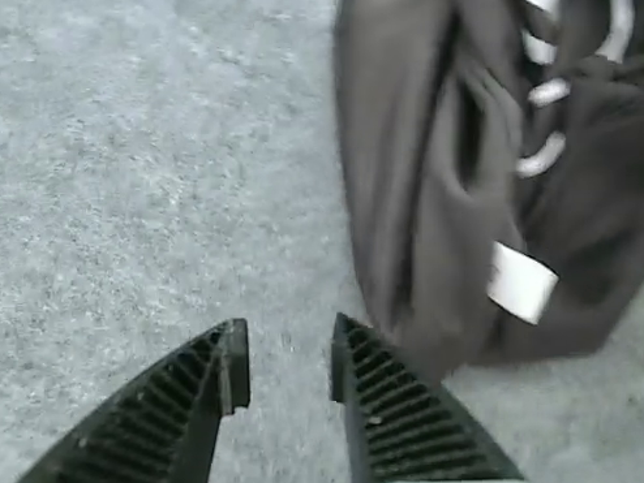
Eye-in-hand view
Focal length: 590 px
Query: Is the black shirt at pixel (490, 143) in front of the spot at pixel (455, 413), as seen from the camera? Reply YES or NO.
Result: NO
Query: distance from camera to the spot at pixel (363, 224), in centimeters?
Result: 20.7 centimeters
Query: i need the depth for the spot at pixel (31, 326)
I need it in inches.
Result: 8.3 inches
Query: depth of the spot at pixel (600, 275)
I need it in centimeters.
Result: 20.6 centimeters
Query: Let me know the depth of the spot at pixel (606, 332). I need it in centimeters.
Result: 21.2 centimeters
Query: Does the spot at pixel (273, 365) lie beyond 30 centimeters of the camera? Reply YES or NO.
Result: NO
